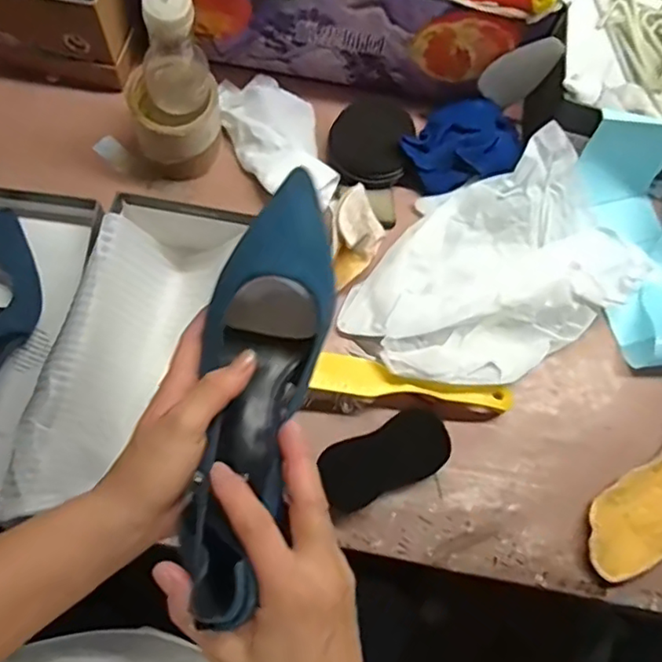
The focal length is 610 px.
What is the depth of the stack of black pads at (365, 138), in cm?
63.2
